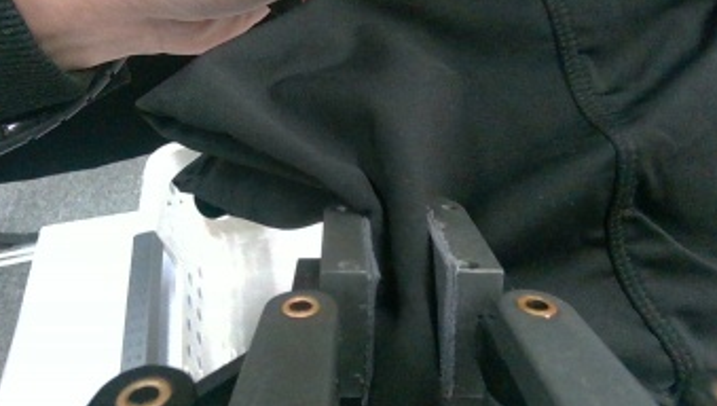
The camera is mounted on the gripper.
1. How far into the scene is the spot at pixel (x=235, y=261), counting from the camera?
That's 28.2 cm.
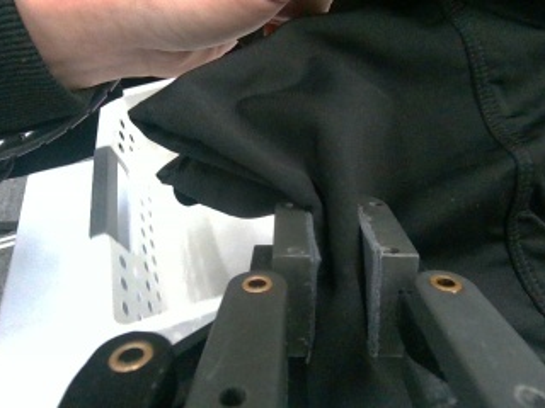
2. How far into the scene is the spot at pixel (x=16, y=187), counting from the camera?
That's 132.0 cm.
